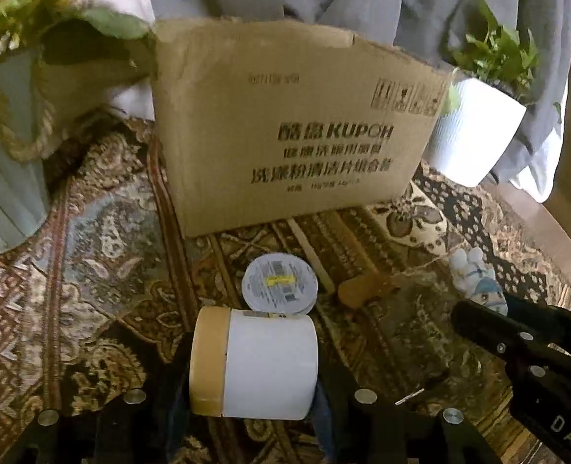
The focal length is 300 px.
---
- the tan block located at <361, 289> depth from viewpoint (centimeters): 20.8
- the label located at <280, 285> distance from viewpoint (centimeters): 18.9
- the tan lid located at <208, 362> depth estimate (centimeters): 8.1
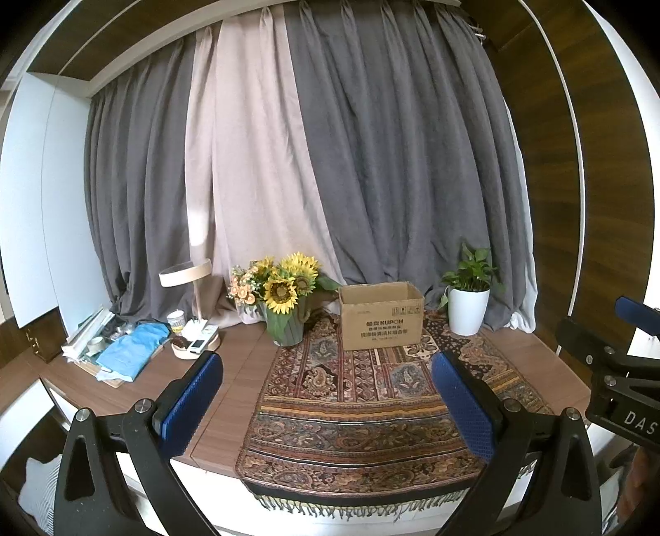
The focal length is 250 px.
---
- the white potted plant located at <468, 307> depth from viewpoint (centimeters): 66.5
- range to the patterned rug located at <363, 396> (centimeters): 51.9
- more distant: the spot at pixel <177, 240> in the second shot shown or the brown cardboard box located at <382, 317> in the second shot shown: spot at pixel <177, 240> in the second shot shown
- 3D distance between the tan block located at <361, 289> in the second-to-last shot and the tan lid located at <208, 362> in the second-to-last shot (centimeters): 14.9
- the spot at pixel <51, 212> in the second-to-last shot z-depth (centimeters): 22.6
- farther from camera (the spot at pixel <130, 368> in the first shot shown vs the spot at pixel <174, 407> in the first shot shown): spot at pixel <130, 368> in the first shot shown
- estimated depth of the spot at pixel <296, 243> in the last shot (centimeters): 81.4
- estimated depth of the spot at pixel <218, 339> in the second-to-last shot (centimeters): 8.6
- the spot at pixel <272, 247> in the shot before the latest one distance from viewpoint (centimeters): 23.5
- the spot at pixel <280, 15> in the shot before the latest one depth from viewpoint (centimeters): 29.3
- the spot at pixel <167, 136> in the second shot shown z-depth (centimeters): 68.5
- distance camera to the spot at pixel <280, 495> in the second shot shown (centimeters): 31.2
